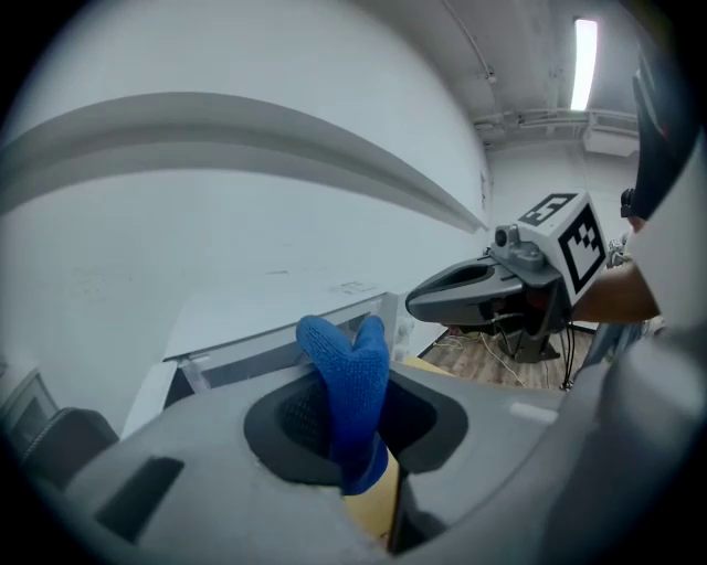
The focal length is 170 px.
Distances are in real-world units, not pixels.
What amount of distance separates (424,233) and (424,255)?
166 mm

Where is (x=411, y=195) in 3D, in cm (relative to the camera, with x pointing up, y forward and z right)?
(54.9, 98.4, 38.0)

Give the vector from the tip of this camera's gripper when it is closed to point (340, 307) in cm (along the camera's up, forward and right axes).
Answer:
(1.0, 14.8, -2.7)

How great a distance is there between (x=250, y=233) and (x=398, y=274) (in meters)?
0.820

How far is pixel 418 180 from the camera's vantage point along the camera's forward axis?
2.821 ft

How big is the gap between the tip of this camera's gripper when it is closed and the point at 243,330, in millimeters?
157

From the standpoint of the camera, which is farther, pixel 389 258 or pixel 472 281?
pixel 389 258

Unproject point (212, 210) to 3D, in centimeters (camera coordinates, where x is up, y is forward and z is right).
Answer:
(21.0, 39.0, -42.0)

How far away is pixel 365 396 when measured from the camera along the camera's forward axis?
0.217ft

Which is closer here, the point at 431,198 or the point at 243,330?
the point at 243,330

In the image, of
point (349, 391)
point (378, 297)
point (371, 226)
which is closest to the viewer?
point (349, 391)

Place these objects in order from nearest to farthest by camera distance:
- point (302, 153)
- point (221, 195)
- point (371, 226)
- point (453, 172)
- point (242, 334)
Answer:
point (242, 334) < point (221, 195) < point (302, 153) < point (371, 226) < point (453, 172)

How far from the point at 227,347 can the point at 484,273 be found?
0.954 ft

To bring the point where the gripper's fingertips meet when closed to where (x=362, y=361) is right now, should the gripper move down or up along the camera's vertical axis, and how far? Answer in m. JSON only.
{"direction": "up", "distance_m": 0.019}

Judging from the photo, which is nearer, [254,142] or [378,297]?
[378,297]

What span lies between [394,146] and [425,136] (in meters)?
0.396

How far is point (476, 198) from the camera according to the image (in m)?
1.601

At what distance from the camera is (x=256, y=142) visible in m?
0.417

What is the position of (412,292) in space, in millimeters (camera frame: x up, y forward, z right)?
(-13, 163, 60)

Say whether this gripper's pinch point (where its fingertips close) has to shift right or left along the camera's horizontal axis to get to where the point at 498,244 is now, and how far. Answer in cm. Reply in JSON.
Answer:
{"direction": "right", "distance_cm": 14.3}

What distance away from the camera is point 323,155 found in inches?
22.67

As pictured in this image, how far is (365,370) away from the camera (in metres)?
0.065

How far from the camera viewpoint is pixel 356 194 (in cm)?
71.3

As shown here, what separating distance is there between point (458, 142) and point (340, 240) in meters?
1.599

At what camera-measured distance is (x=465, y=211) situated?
56.70 inches

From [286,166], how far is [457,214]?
179.8 cm

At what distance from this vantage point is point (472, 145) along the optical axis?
1.456 meters
